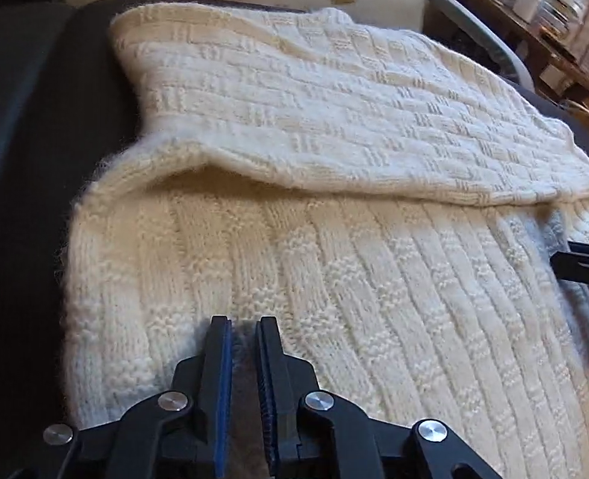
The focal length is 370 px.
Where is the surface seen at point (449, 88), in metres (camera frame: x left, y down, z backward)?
(-0.124, -0.114, -0.254)

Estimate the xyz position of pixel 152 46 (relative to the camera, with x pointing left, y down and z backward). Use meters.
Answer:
(0.074, -0.107, -0.174)

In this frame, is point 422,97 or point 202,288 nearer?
point 202,288

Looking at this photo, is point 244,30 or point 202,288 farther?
point 244,30

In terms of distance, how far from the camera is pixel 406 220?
0.18m

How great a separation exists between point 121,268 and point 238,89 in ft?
0.36

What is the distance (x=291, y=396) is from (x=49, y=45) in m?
0.28

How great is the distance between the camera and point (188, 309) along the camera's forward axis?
0.12m

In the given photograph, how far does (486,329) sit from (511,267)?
51 mm

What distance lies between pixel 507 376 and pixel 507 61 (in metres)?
0.69

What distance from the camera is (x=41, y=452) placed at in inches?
2.13

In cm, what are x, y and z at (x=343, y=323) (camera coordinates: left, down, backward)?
(-1.9, 3.1, -13.5)

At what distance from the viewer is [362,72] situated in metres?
0.23

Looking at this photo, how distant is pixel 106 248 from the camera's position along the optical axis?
0.388ft

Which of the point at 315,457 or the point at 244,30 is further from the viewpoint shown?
the point at 244,30

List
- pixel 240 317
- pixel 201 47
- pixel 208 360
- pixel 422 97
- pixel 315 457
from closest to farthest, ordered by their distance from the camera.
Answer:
pixel 315 457
pixel 208 360
pixel 240 317
pixel 201 47
pixel 422 97

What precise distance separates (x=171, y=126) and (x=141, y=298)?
0.07m

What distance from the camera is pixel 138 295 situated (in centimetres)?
11.6

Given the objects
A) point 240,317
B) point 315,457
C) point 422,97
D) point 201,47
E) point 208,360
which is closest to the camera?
point 315,457

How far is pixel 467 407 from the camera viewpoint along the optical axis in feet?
0.42

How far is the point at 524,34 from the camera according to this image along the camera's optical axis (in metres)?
0.84

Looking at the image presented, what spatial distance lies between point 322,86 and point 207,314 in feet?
0.49

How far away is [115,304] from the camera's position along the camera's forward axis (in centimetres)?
10.9
